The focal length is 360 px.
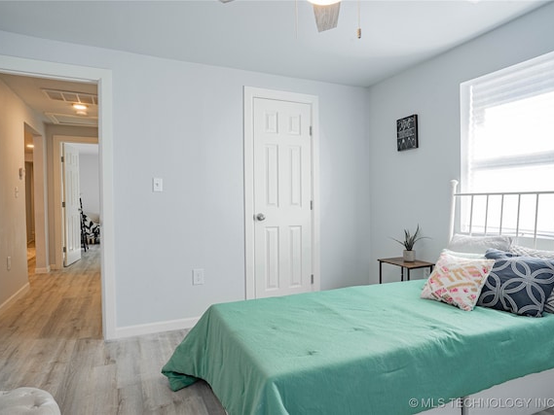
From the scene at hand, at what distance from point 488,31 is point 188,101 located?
8.07 feet

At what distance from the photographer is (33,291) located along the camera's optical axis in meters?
4.51

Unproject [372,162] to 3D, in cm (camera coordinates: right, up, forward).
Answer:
(107, 50, 409)

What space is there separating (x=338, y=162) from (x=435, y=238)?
129cm

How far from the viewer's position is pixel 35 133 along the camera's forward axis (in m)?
5.39

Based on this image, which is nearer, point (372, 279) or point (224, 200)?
point (224, 200)

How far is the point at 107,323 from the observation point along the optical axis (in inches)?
116

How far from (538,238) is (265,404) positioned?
85.3 inches

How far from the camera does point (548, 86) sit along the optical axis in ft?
7.92

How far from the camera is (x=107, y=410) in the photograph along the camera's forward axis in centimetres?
192

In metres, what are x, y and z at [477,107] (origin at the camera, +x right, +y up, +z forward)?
(1.61, 0.80, 2.92)

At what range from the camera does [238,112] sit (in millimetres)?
3458

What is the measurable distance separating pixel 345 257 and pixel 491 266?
6.51 ft

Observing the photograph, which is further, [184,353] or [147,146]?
[147,146]

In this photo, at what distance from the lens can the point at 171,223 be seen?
10.5 feet

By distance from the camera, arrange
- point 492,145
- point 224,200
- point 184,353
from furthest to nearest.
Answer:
1. point 224,200
2. point 492,145
3. point 184,353

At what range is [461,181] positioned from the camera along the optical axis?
300 centimetres

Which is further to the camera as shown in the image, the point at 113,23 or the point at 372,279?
the point at 372,279

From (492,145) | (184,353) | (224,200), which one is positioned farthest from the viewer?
(224,200)

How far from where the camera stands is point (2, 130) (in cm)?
379

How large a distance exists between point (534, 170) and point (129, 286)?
10.5 feet

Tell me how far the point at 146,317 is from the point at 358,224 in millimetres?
2384

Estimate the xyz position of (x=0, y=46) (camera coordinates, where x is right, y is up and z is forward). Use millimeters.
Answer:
(-2007, 1173, 2629)
